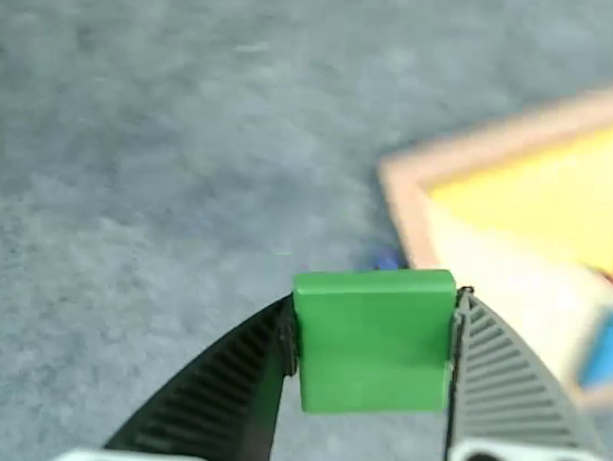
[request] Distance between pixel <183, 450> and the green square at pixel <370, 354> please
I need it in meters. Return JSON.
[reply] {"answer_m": 0.055}
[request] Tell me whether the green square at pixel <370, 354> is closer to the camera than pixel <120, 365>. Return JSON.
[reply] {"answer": true}
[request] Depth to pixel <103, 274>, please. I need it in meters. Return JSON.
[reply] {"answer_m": 0.180}
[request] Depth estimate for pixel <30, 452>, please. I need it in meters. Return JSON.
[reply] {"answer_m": 0.226}
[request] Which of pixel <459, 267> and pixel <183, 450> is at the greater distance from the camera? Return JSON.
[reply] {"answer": "pixel <459, 267>"}
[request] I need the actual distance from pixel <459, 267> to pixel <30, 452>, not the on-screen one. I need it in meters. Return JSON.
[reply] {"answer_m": 0.202}
